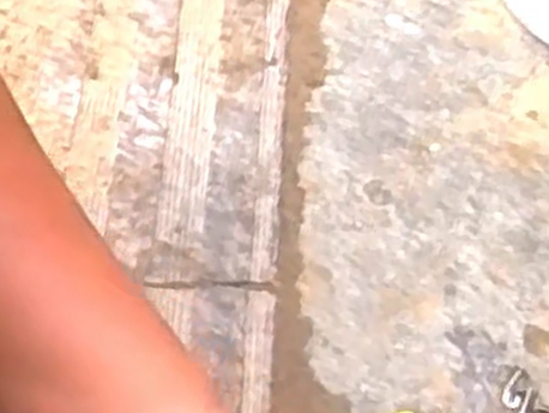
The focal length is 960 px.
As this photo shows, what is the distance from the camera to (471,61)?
63.8cm

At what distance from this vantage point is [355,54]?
64.8 cm

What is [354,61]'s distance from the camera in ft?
2.112

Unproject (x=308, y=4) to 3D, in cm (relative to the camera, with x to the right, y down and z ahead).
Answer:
(2.4, -14.1, 67.0)

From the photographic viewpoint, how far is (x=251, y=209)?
23.01 inches

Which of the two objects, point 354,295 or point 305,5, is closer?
point 354,295

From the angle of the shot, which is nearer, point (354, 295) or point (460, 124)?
point (354, 295)

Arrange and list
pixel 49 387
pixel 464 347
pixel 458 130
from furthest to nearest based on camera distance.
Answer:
pixel 458 130
pixel 464 347
pixel 49 387

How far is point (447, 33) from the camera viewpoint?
652 millimetres

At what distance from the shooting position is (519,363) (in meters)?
0.533

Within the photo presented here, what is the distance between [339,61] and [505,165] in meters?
0.131

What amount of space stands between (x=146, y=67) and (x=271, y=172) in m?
0.117

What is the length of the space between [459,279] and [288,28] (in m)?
0.215

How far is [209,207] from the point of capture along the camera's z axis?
586 mm

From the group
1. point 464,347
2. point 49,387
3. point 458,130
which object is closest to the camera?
point 49,387

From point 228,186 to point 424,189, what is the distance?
0.121m

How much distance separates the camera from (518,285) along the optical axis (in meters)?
0.557

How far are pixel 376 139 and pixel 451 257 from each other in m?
0.094

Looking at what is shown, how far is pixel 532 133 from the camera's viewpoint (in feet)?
1.995

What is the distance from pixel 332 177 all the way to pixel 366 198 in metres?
0.026

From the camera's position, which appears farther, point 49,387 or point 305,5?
point 305,5

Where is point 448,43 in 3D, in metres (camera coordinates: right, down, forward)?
(0.118, -0.110, 0.647)

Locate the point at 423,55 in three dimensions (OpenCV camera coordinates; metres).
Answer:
(0.100, -0.101, 0.644)
